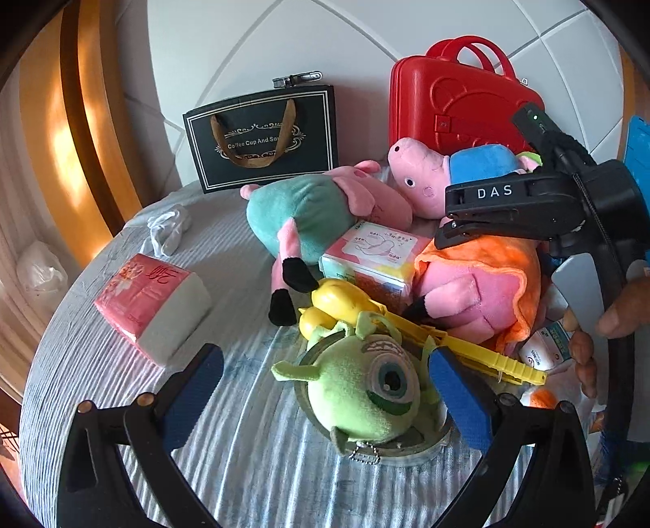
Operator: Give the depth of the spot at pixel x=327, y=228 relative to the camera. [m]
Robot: 0.22 m
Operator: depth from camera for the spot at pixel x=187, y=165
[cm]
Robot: 52 cm
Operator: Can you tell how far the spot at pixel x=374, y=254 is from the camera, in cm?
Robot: 20 cm
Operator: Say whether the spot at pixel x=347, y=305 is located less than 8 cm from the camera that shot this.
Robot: no
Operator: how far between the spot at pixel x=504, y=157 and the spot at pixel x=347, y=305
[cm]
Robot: 24 cm
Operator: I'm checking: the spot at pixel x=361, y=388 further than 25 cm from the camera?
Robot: no
